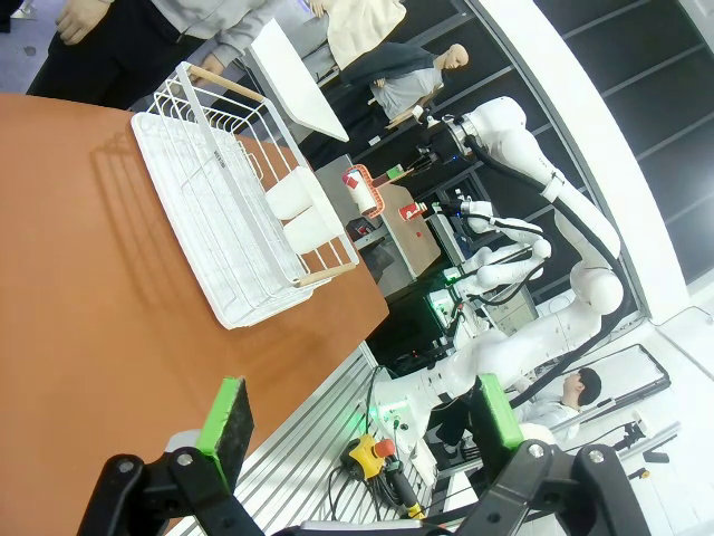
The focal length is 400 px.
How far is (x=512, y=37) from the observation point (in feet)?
11.133

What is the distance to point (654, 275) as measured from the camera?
358.5 centimetres

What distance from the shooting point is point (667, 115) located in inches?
123.97

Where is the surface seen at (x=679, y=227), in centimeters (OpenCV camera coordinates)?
(356.4, -51.5, 342.7)

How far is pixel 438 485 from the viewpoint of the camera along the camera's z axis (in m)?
1.230

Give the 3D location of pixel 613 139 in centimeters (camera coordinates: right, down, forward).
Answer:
(262.3, -138.0, 340.1)

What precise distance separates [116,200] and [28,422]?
31.6 centimetres

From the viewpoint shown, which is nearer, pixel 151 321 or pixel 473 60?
pixel 151 321

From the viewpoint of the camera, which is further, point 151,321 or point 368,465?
point 368,465

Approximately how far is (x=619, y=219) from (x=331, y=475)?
409.4cm

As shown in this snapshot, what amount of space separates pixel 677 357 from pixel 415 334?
275.9 cm

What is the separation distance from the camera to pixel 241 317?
59.2cm

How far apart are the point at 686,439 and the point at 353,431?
2.789 m

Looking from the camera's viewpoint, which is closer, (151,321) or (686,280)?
(151,321)

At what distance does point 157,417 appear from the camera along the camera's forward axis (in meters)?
0.390

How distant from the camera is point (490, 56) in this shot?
3571 mm

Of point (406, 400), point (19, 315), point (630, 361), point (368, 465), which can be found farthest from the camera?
point (630, 361)

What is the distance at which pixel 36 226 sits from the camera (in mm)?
334

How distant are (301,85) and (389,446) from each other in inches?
55.60

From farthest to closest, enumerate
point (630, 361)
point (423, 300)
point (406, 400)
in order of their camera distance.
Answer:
point (630, 361)
point (423, 300)
point (406, 400)

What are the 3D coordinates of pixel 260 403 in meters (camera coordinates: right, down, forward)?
(-0.139, 0.187, 0.555)

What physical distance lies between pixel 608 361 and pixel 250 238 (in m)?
4.022

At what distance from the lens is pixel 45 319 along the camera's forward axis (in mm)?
310
